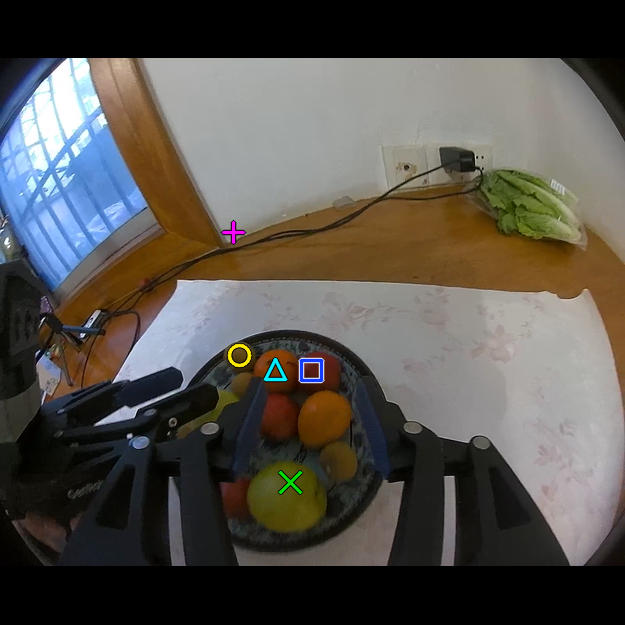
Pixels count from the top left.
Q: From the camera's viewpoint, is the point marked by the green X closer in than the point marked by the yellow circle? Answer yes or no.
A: yes
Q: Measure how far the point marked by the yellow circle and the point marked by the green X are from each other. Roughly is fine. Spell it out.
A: one hundred eight millimetres
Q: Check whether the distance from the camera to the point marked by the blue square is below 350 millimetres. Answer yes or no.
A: yes
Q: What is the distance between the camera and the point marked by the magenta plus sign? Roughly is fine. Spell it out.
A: four hundred twenty millimetres
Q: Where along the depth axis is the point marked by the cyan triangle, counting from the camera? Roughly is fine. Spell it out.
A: one hundred sixty-six millimetres
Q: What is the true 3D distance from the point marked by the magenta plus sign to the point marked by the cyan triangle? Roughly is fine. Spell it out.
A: three hundred forty-eight millimetres
